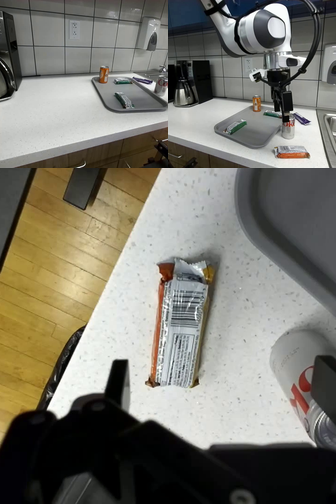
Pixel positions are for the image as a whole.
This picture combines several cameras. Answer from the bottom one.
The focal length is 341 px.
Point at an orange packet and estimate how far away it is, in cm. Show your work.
Position in the image: (180, 327)
Edge pixels: (174, 385), (186, 260)
Size in the image = √((186 - 174)² + (385 - 260)²) = 126 px
Physical size ≈ 11.1 cm
Depth = focal length × physical size / size in the image = 341 × 11.1 / 126 = 30.0 cm
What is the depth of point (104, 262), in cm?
116.7
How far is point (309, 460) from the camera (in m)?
0.088
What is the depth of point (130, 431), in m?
0.094
